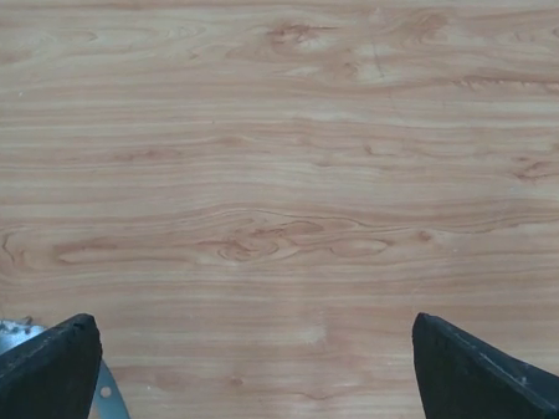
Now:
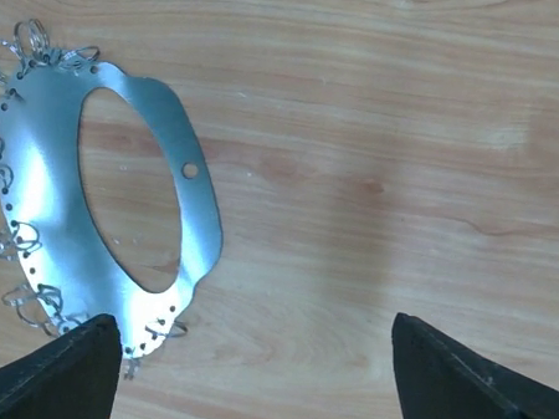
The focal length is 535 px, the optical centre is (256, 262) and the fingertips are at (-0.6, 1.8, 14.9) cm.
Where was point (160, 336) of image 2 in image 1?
out of view
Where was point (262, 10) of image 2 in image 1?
[144, 278]
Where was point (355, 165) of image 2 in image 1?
[222, 369]
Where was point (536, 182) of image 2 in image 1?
[339, 359]
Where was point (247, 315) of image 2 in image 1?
out of view
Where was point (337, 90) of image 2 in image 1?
[201, 321]
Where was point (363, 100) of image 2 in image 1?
[219, 325]
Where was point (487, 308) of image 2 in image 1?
out of view
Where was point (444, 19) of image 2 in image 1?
[259, 269]
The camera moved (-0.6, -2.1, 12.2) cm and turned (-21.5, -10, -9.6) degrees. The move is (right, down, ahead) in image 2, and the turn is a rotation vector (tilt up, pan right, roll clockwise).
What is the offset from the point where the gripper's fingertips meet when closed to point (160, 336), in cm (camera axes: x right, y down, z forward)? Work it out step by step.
In image 1: out of view, so can't triangulate
Depth by eye ~ 29.4 cm
Right of the camera = (x - centre x) * depth / focal length = (160 - 256) * 29.4 / 535 = -5.3 cm
Down from the camera = (y - centre y) * depth / focal length = (336 - 262) * 29.4 / 535 = 4.1 cm
Offset = (right, down, depth) - fingertips = (-5.3, 4.1, 29.4) - (-0.6, 1.8, 14.9) = (-4.7, 2.3, 14.5) cm
Between the fingers? no
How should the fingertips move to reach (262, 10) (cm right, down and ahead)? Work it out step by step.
In image 1: (144, 278)
Lens distortion: small
Corrected for the turn = (144, 278) rotated by (21.5, 10, 9.6) degrees = (252, 60)
Parallax in y = 60 - 10 = 50 px
Pixels from centre = 60 - 262 = -202 px
Depth = (focal length * move down - pixels from centre * move ahead) / parallax = (535 * (-2.1) - (-202) * 12.2) / 50 = (-1123.5 - (-2464.4)) / 50 = 1340.9 / 50 = 26.8 cm
Right of the camera = (x - centre x) * depth / focal length = (262 - 256) * 26.8 / 535 = 0.3 cm
Down from the camera = (y - centre y) * depth / focal length = (10 - 262) * 26.8 / 535 = -12.6 cm
Offset = (right, down, depth) - fingertips = (0.3, -12.6, 26.8) - (-0.6, 1.8, 14.9) = (0.9, -14.4, 11.9) cm
Between the fingers? no
